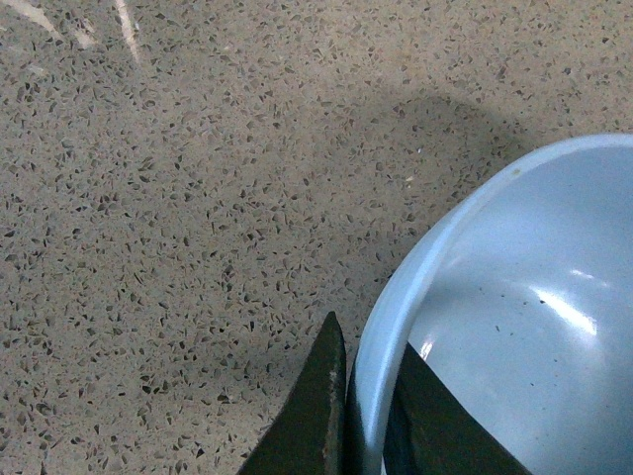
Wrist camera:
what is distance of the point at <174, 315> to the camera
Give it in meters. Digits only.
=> 0.123
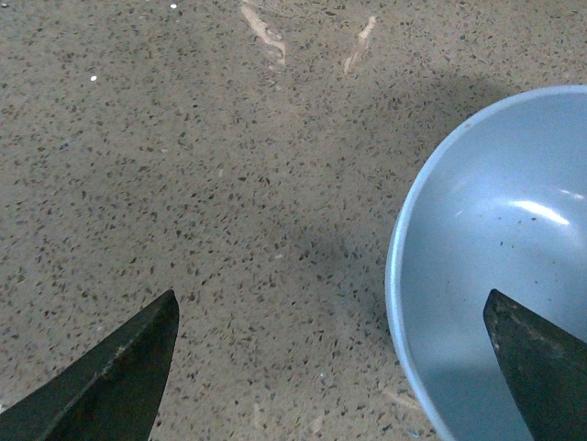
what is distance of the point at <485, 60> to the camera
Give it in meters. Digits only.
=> 0.187
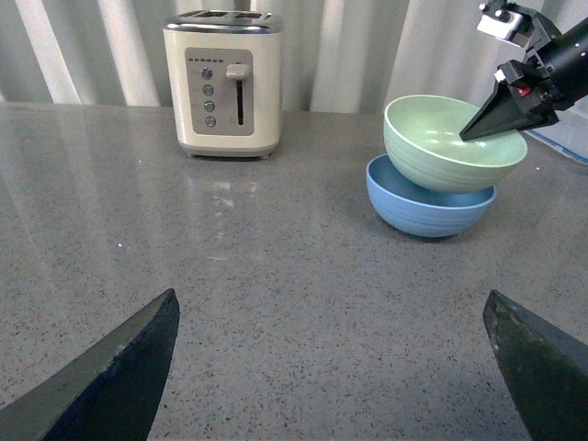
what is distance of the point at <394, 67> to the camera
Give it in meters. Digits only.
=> 0.719
